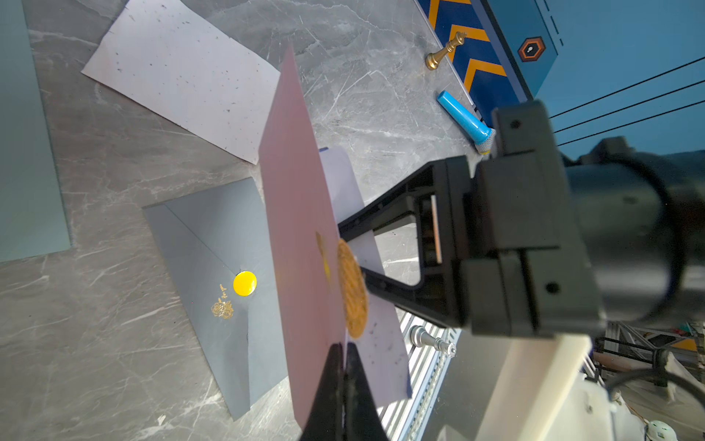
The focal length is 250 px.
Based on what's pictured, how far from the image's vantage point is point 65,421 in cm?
19.8

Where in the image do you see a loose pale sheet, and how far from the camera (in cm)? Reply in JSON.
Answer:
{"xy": [183, 76], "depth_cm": 27.0}

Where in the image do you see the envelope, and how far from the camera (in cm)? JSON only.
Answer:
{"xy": [213, 244], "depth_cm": 26.5}

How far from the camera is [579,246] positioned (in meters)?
0.063

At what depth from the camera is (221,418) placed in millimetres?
252

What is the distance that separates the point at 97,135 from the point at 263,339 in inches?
9.76

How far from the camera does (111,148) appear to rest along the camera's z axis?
23.2 cm

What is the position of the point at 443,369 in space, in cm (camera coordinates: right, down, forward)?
(16.9, 24.4, 42.1)

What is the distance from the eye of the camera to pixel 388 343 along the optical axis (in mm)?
114

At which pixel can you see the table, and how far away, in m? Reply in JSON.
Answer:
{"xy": [115, 382], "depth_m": 0.215}

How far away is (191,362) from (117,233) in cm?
13.5

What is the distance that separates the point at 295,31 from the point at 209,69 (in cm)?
13.9

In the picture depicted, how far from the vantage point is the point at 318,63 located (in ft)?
1.191

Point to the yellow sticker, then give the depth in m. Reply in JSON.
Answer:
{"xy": [243, 283], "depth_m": 0.277}

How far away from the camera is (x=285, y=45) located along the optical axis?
338 mm

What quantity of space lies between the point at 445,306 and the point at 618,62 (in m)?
0.654

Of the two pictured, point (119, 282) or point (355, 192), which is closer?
point (355, 192)

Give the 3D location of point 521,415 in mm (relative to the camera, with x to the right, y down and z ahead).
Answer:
(58, 62, 82)

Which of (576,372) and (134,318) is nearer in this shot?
(576,372)

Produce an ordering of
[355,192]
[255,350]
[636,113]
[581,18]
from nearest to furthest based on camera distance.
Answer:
[355,192]
[255,350]
[581,18]
[636,113]

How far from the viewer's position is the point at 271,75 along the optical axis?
32.2 cm
